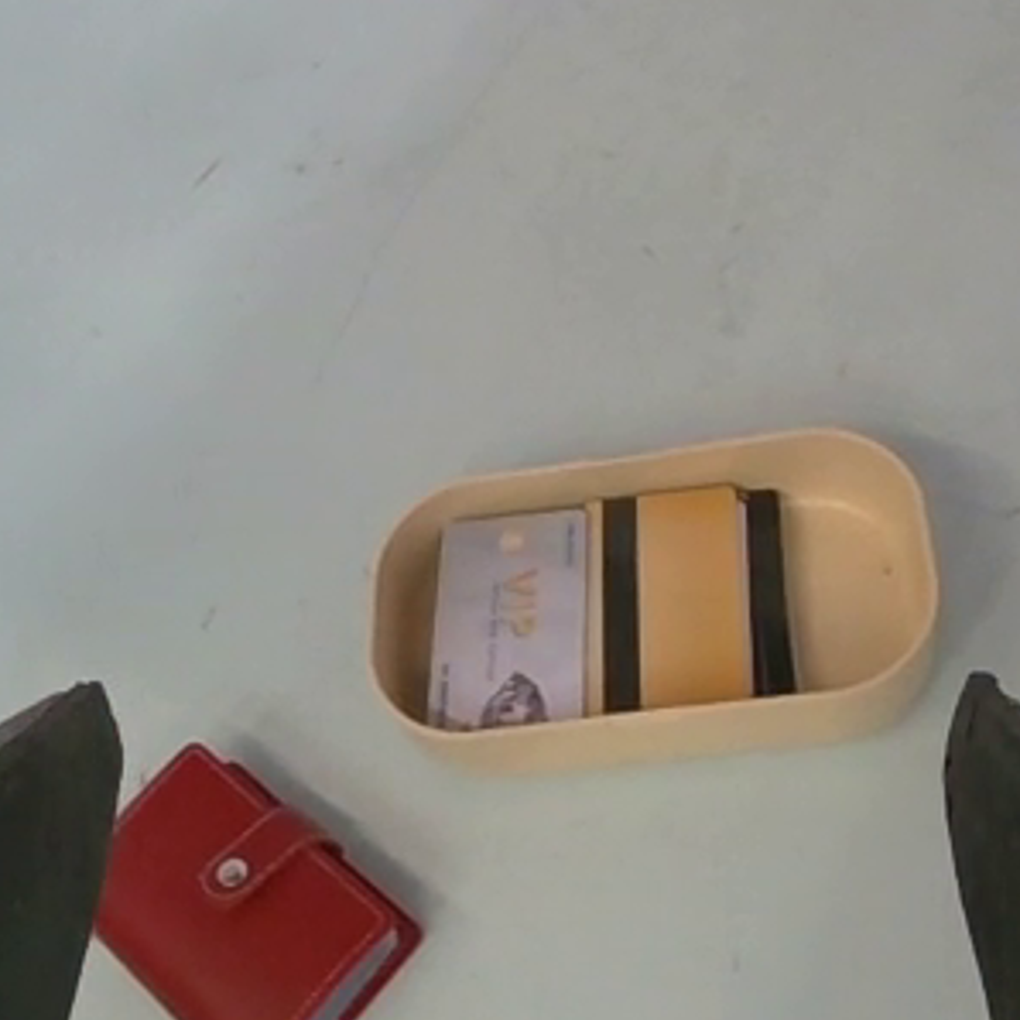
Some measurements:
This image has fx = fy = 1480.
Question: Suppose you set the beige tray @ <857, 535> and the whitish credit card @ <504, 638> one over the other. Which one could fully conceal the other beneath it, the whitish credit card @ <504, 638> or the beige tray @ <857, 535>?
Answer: the beige tray

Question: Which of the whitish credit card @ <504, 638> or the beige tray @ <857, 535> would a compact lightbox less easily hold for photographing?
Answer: the beige tray

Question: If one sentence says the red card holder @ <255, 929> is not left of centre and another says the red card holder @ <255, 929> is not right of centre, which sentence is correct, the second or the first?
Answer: the second

